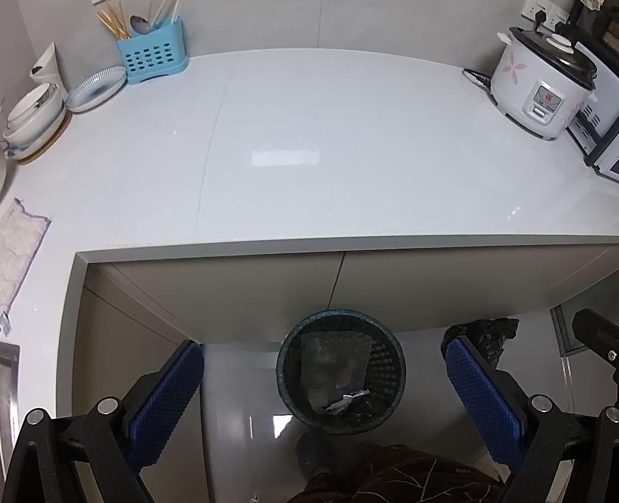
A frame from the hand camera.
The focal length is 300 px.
### Depth reading at pixel (333, 379), in centimeters? Leave out the unit.
74.9

### Can you tell if pixel (82, 250) is more than 21 cm away from the camera?
yep

### Would pixel (447, 90) be farther from the viewpoint than pixel (309, 117)?
yep

### From the camera, how far is pixel (285, 119), in centimeters? Leave out the unit.
48.4

### Tell me the distance from the viewpoint to pixel (98, 184). Measure in centimeters. Leave out the unit.
41.2

